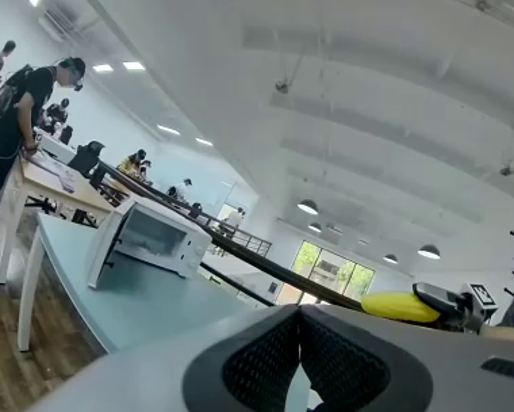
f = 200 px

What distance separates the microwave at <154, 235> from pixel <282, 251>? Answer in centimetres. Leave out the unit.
563

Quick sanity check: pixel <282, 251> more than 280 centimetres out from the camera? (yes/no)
yes

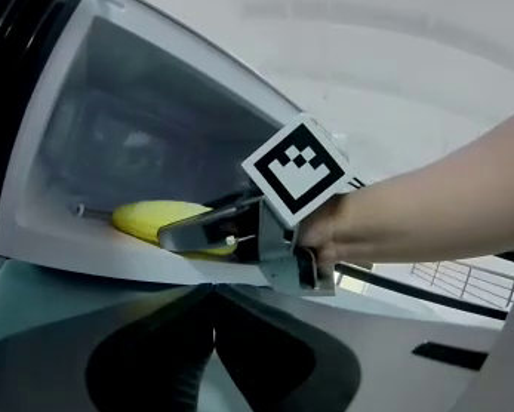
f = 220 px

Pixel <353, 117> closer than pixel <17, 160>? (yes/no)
no

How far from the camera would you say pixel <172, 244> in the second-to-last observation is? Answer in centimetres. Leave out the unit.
102

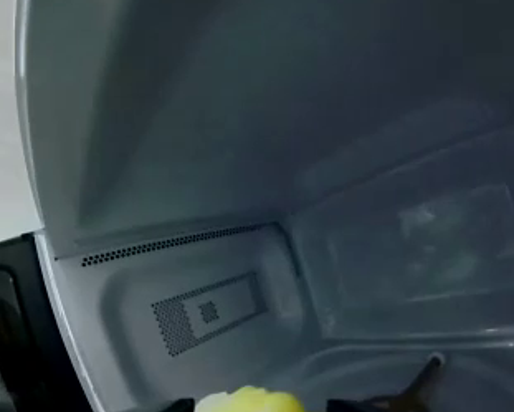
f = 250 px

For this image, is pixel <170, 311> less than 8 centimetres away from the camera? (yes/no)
no

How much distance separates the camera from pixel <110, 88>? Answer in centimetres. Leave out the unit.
10

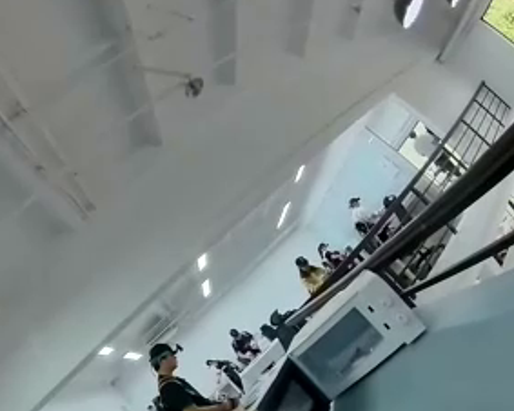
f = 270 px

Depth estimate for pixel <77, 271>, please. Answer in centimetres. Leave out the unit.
252

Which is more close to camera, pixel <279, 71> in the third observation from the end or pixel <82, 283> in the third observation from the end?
pixel <82, 283> in the third observation from the end

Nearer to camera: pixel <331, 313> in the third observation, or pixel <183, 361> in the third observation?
pixel <183, 361> in the third observation

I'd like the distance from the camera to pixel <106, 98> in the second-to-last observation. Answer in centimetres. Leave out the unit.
10

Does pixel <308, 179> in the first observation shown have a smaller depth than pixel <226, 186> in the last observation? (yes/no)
no

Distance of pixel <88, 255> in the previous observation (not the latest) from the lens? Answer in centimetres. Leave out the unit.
15

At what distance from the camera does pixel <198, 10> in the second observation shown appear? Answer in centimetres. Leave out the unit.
209

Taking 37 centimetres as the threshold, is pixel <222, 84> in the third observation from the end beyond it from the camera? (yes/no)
no

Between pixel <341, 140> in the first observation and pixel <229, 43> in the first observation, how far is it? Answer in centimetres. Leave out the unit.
284

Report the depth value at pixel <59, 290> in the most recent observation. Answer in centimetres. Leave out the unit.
239

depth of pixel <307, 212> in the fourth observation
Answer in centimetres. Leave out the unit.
678

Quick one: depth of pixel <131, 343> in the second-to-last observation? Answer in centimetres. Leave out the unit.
15

